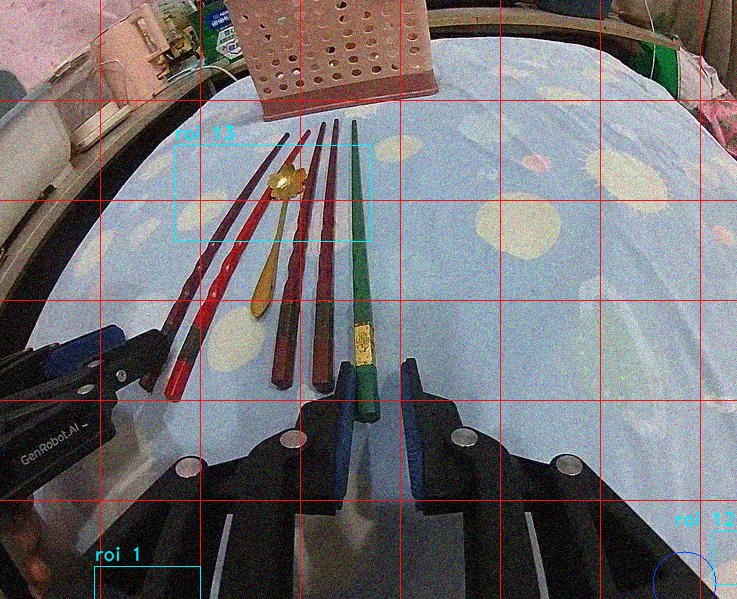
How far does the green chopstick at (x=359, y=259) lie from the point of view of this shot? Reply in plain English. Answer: The green chopstick at (x=359, y=259) sits about 16.6 cm away.
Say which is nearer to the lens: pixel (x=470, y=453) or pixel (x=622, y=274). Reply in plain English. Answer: Pixel (x=470, y=453) is the nearer one.
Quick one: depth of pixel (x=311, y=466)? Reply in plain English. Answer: Estimated at 7.0 cm.
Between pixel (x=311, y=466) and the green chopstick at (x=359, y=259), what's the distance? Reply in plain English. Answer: It comes to 11.2 cm.
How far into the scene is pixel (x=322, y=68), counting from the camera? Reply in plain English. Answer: Its depth is about 26.9 cm.
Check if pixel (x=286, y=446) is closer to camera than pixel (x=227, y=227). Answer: Yes
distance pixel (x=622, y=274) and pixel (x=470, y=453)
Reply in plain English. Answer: About 12.3 cm.
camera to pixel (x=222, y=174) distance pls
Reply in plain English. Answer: 26.8 cm or so.
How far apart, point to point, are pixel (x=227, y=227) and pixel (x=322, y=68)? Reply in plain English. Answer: Somewhere around 18.5 cm.
